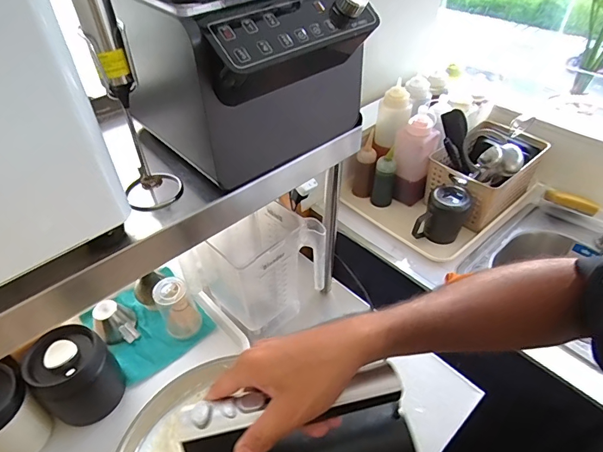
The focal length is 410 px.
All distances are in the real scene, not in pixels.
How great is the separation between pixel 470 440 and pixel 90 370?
660 mm

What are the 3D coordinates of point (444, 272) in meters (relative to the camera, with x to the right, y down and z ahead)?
(0.293, 0.095, 0.847)

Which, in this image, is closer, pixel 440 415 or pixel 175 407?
pixel 175 407

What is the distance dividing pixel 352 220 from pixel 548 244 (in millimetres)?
450

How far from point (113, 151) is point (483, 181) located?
2.445ft

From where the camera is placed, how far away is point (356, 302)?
0.786 m

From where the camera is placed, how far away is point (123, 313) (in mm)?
719

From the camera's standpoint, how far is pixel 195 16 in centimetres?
35.9

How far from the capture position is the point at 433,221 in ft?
2.952

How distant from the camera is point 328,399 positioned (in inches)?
12.07

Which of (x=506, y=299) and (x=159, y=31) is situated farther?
(x=159, y=31)

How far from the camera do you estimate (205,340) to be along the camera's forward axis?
714 mm

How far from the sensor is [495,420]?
73.4 centimetres

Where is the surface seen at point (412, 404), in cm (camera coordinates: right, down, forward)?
(16.9, 27.4, 63.2)

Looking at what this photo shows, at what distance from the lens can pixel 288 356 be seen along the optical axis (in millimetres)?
313

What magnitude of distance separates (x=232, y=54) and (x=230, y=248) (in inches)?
17.85

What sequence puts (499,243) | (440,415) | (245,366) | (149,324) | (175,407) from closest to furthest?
(245,366) < (175,407) < (440,415) < (149,324) < (499,243)

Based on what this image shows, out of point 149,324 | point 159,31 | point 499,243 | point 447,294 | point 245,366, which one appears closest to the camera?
point 245,366

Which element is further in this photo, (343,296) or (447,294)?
(343,296)

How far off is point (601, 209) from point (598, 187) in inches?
2.72

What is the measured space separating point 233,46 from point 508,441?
2.596ft

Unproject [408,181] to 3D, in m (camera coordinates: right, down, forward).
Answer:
(0.254, -0.106, 0.983)

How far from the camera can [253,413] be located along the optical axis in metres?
0.328
